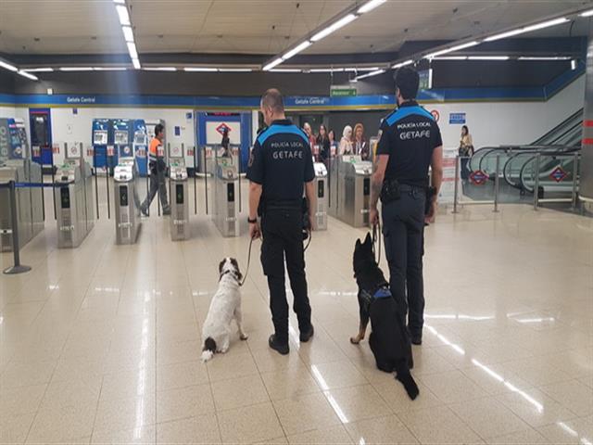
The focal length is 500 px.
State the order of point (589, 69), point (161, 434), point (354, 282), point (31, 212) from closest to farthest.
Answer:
point (161, 434) < point (354, 282) < point (31, 212) < point (589, 69)

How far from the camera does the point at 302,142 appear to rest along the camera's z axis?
3195mm

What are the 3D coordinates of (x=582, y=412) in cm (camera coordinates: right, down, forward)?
(147, 98, 256)

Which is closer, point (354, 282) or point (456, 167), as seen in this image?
point (354, 282)

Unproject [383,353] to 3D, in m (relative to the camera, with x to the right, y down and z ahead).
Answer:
(0.51, 0.77, 2.93)

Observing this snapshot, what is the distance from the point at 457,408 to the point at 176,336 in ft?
6.45

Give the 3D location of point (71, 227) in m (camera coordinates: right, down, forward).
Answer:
(-2.85, 0.06, 6.32)

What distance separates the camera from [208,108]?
670 inches

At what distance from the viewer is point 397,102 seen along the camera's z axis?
3.24 metres

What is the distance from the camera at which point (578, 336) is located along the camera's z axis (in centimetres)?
353

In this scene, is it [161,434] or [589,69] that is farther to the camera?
[589,69]

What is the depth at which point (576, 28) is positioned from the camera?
1405 cm

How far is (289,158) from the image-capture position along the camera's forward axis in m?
3.14

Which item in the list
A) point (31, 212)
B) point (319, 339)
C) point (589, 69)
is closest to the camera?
point (319, 339)

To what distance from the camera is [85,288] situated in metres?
4.69

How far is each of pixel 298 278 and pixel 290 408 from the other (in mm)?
955

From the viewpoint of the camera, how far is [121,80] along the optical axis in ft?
54.5

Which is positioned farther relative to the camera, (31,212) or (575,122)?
(575,122)

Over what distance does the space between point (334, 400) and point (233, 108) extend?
15417 millimetres

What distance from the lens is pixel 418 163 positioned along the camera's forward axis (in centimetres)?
312

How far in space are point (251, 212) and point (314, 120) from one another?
601 inches

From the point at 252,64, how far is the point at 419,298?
1456 centimetres

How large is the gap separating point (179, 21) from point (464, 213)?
811 centimetres
